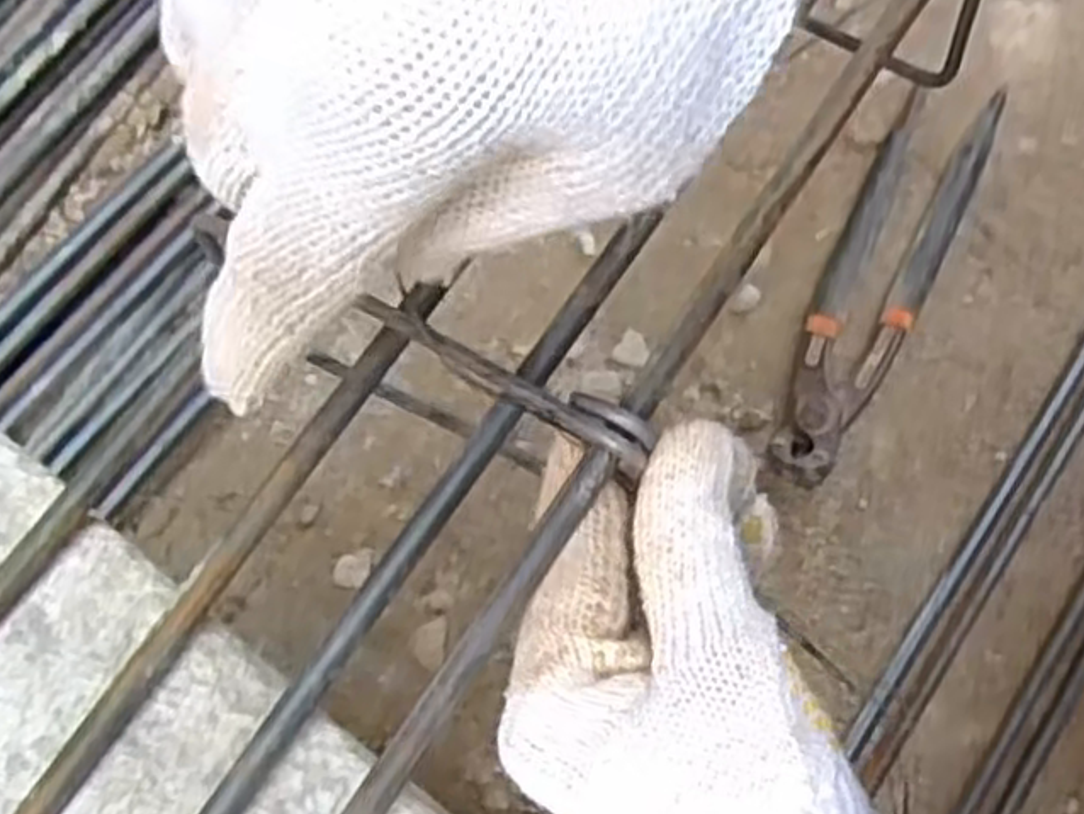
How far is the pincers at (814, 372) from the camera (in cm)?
53.9
